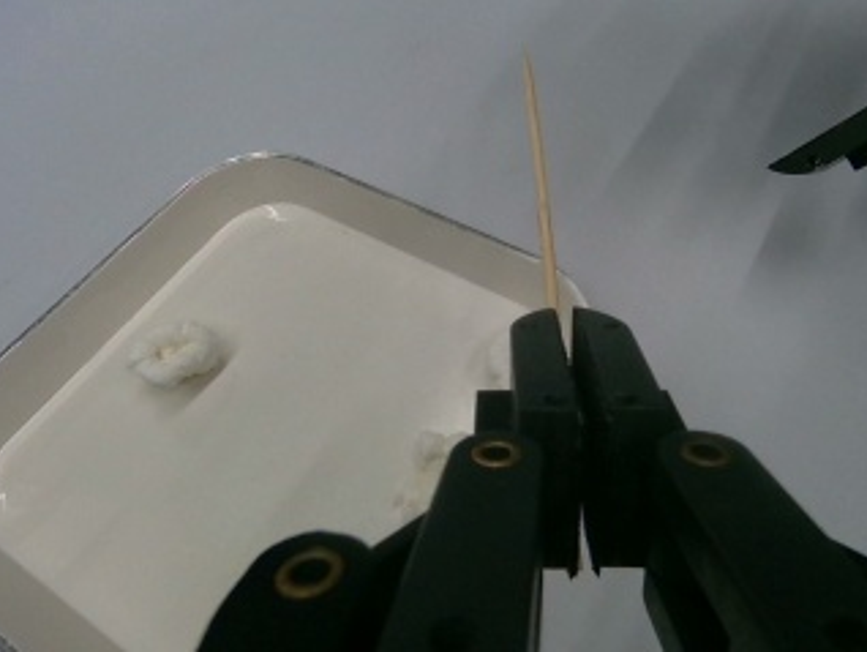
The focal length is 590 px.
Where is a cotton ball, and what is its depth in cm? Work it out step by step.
Position in the image: (175, 353)
Opposite edges: (163, 329), (183, 377)
Apparent span = √((183 − 163)² + (377 − 329)²) = 52 px
Physical span ≈ 1.6 cm
Distance = focal length × physical span ÷ apparent span = 590 × 1.6 ÷ 52 = 18.2 cm
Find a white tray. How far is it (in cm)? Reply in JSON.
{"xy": [113, 486], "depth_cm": 16.7}
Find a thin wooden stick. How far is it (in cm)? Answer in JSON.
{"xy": [533, 91], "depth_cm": 24.0}
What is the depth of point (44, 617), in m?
0.14
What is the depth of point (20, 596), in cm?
14.7
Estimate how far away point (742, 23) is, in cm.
26.3
